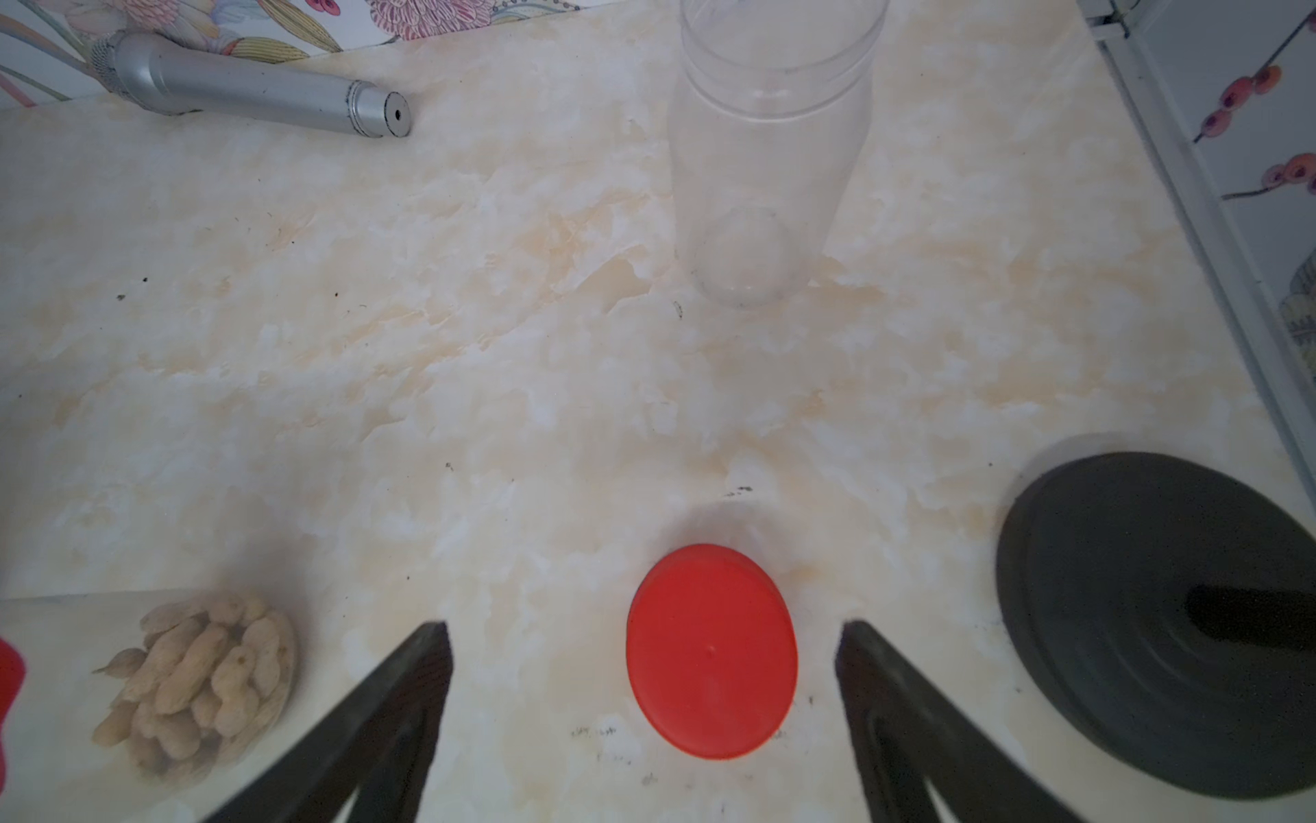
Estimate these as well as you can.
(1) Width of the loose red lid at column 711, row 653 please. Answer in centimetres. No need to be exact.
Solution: about 6 centimetres
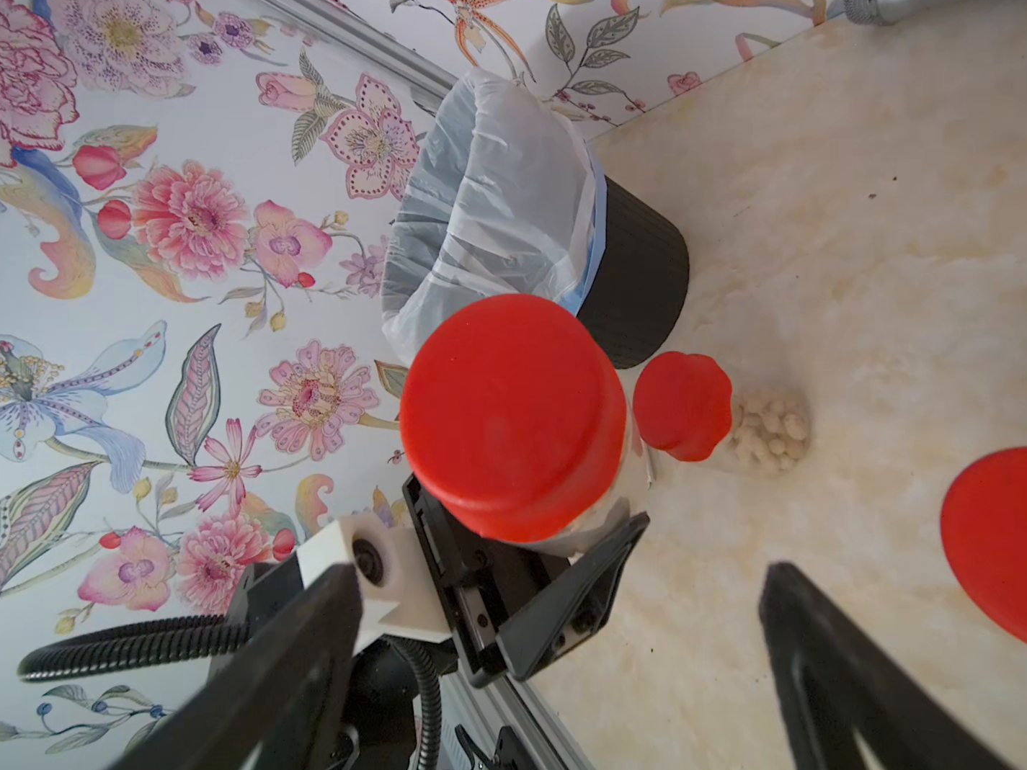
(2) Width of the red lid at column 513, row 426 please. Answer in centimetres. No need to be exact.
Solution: about 6 centimetres
